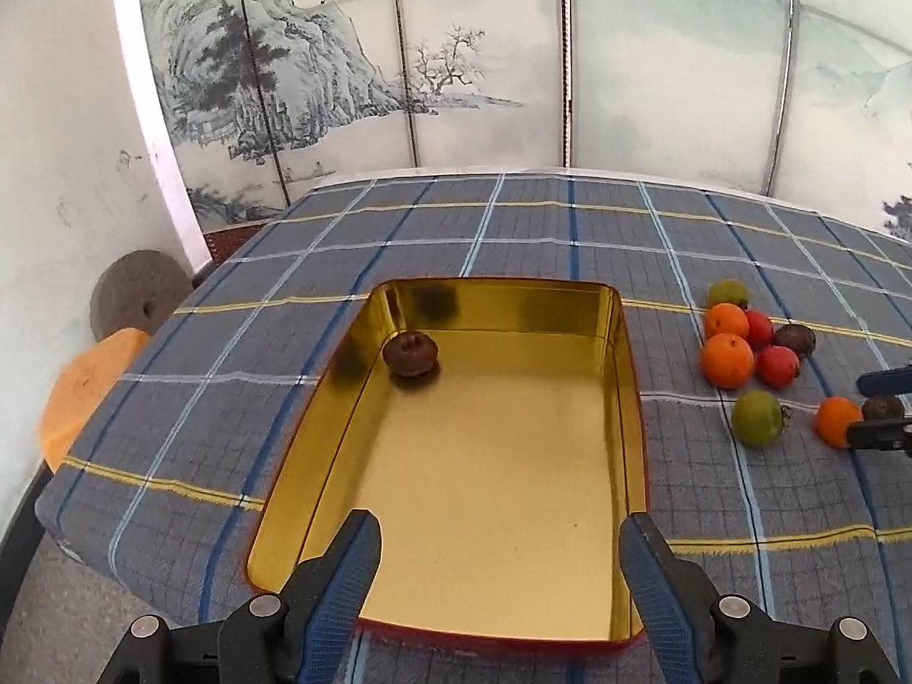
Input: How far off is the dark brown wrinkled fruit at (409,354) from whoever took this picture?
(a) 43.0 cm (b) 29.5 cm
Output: b
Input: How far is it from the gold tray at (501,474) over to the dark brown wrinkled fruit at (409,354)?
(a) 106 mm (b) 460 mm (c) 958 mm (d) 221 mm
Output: a
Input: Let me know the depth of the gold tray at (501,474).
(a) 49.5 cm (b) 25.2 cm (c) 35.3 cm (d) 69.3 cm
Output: b
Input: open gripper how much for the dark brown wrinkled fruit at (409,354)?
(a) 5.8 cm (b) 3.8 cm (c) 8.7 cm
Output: b
